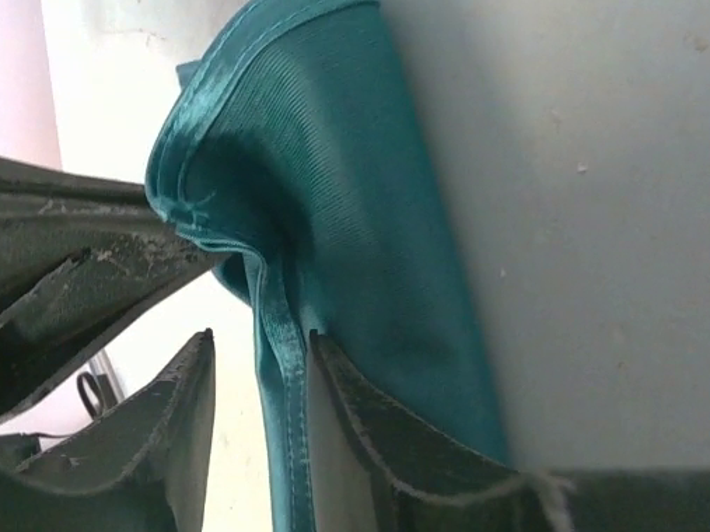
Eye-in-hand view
Operator: Work out how far the spot at pixel (422, 329) is from the camera's viewpoint. In centimeters, please. Answer in a sentence.
Robot: Its depth is about 11.4 centimeters.
Operator: Say how far the spot at pixel (439, 212) is from the spot at pixel (422, 329). In centimeters, please. Tell me briefly.
Robot: About 2.2 centimeters.
Operator: What is the depth value of the spot at pixel (290, 210)? In centimeters, please. Answer in a sentence.
Robot: It's roughly 13.0 centimeters from the lens.
Operator: Find the distance between the spot at pixel (672, 63) and the camera. In centimeters, please. Tell me briefly.
Robot: Somewhere near 7.7 centimeters.
Operator: How much distance separates the camera from the spot at pixel (439, 212)? In centimeters, please. Tell me briefly.
Robot: Estimated at 11.5 centimeters.
Operator: What's the distance from my viewpoint to the spot at pixel (639, 237)? In centimeters, please. Answer in a sentence.
Robot: The camera is 8.5 centimeters from the spot at pixel (639, 237).
